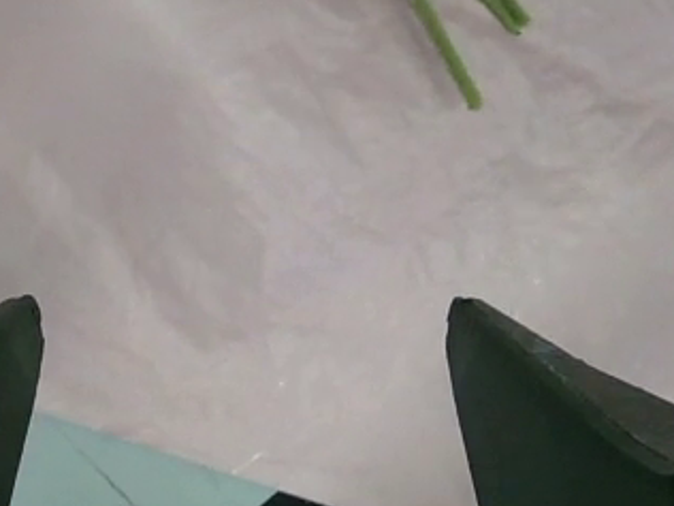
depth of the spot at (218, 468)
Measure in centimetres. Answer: 43.9 cm
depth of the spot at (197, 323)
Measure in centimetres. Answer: 41.8 cm
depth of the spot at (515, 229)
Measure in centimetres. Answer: 46.6 cm
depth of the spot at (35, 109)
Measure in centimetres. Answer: 37.0 cm
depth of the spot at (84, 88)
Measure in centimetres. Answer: 37.5 cm
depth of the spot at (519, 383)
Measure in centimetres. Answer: 11.1 cm
